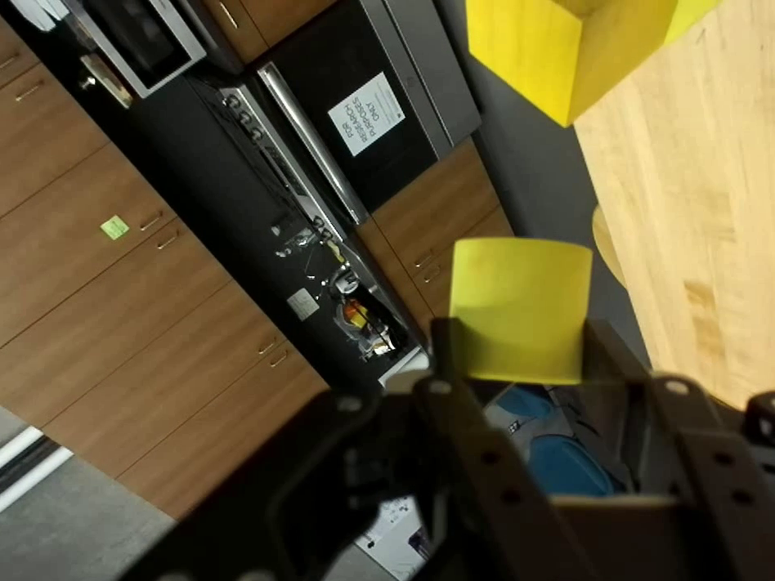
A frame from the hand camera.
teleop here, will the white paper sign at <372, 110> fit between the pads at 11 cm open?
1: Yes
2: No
2
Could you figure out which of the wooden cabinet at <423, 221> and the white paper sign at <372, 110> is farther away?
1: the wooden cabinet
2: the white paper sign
1
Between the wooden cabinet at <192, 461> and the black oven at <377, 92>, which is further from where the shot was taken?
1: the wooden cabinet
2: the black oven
1
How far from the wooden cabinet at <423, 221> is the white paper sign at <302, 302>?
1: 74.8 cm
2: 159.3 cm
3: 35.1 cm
1
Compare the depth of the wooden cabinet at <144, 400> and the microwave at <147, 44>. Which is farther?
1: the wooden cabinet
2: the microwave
1
